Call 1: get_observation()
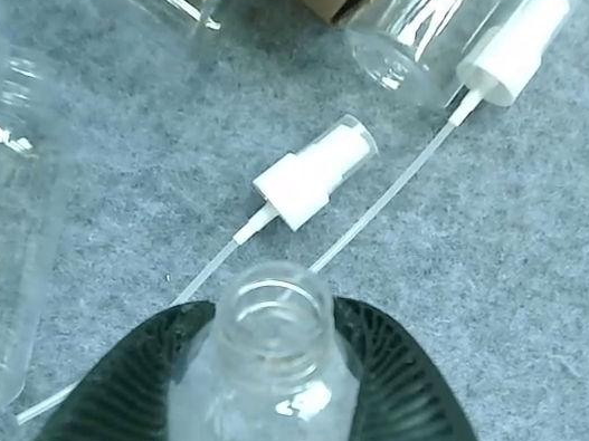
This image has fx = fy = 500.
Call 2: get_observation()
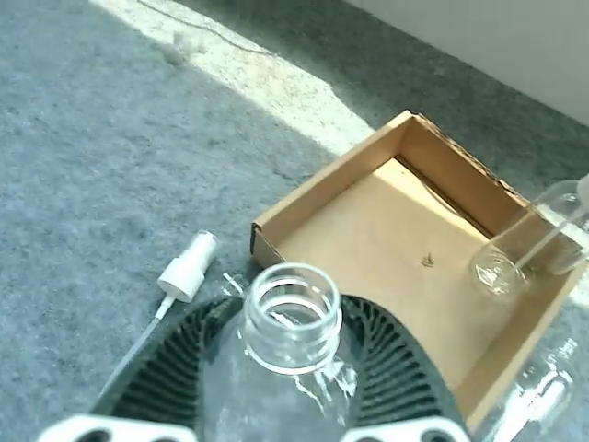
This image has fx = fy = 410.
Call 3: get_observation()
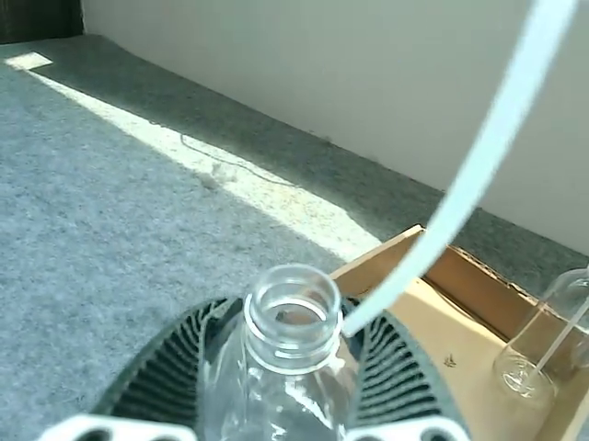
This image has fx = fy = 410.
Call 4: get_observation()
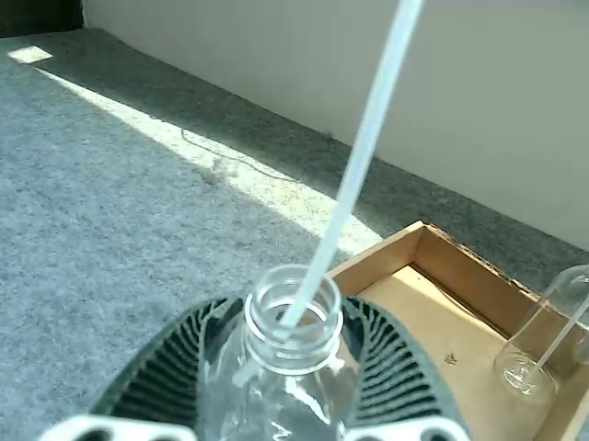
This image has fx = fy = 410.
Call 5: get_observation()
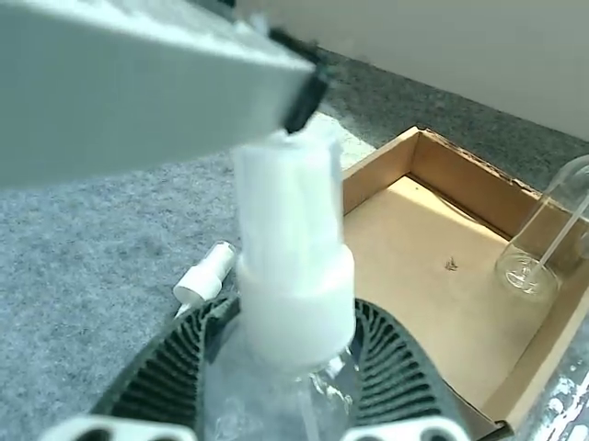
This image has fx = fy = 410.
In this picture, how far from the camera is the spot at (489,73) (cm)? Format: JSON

{"result_cm": 40}

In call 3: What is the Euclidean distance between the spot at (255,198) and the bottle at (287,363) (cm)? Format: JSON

{"result_cm": 30}

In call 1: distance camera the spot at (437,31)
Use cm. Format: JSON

{"result_cm": 18}

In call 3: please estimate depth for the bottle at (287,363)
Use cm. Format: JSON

{"result_cm": 11}

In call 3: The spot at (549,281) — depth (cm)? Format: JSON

{"result_cm": 37}

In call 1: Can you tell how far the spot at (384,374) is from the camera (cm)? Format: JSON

{"result_cm": 9}

